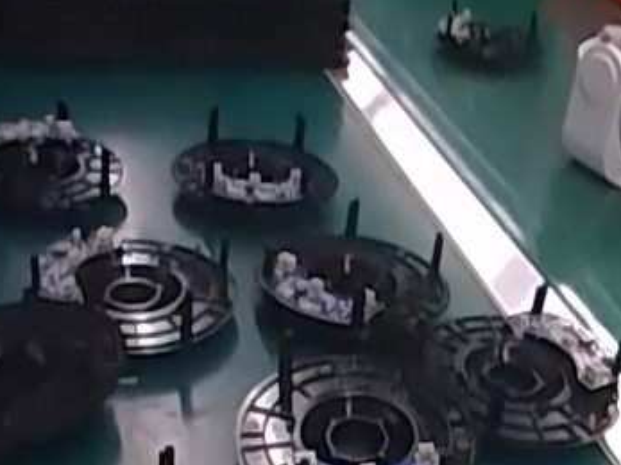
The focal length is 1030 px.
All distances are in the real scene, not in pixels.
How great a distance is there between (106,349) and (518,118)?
0.775m

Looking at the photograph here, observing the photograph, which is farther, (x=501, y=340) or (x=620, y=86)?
(x=620, y=86)

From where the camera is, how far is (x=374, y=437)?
1.453 ft

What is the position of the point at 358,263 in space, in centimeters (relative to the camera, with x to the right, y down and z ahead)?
(2.7, 1.7, 56.9)

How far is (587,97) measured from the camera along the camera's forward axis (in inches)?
29.91

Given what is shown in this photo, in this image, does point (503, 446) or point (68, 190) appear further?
point (68, 190)

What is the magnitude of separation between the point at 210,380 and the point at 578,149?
1.281ft

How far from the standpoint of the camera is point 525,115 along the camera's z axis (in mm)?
1135

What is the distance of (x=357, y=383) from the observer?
46.7 centimetres

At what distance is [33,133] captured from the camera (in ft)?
2.102

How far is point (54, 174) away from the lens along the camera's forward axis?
0.638 metres

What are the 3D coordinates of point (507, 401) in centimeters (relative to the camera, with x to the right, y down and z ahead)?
(9.0, 7.8, 46.8)

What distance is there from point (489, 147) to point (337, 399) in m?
0.705

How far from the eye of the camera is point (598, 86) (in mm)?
750

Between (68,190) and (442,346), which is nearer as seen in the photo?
(442,346)

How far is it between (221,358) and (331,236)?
0.110m

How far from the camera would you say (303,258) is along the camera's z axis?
1.824ft

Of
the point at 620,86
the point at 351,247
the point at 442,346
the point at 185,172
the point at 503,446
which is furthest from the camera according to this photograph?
the point at 620,86

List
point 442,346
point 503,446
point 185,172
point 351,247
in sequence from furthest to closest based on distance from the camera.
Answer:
1. point 185,172
2. point 351,247
3. point 442,346
4. point 503,446

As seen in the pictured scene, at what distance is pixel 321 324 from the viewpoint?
1.680ft

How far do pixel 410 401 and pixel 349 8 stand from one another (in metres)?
0.538

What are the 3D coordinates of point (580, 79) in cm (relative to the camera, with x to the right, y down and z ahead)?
(20.3, -11.5, 77.0)

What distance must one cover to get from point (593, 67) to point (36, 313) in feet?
1.499
